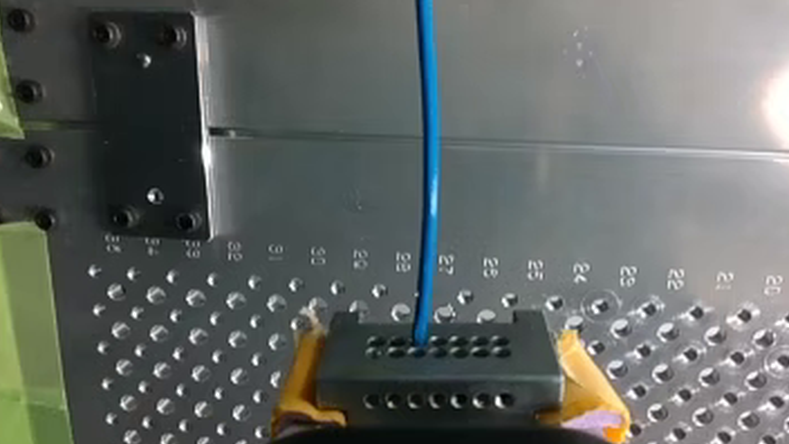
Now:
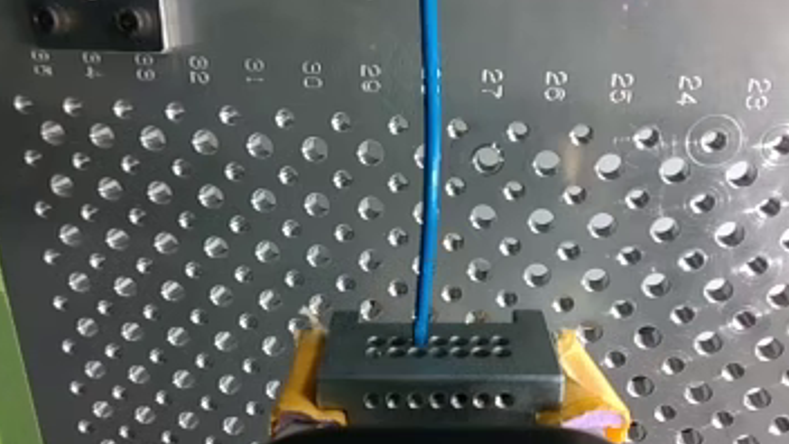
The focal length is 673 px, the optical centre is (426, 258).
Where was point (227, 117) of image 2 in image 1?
[253, 283]
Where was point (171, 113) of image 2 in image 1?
[211, 280]
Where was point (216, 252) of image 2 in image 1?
[240, 380]
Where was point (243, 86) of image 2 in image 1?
[266, 262]
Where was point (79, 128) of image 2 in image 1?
[138, 290]
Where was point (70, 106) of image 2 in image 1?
[132, 273]
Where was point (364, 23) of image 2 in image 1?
[356, 223]
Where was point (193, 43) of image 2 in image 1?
[231, 234]
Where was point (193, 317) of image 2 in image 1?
[219, 429]
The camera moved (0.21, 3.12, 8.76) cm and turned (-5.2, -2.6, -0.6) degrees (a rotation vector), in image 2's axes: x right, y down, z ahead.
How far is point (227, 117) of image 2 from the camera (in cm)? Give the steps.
Match in image 1: (253, 283)
Lens distortion: small
Corrected for the turn = (253, 283) rotated by (5.2, 2.6, 0.6) degrees = (285, 220)
Parallax in y = 220 - 117 = 103 px
Pixels from centre = 220 - 258 = -38 px
Depth = (focal length * move down - pixels from centre * move ahead) / parallax = (673 * 3.12 - (-38) * 8.76) / 103 = (2099.76 - (-332.88)) / 103 = 2432.64 / 103 = 23.6 cm
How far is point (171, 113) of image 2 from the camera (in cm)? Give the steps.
Match in image 1: (211, 280)
Lens distortion: small
Corrected for the turn = (211, 280) rotated by (5.2, 2.6, 0.6) degrees = (244, 217)
Parallax in y = 217 - 113 = 104 px
Pixels from centre = 217 - 258 = -41 px
Depth = (focal length * move down - pixels from centre * move ahead) / parallax = (673 * 3.12 - (-41) * 8.76) / 104 = (2099.76 - (-359.16)) / 104 = 2458.92 / 104 = 23.6 cm
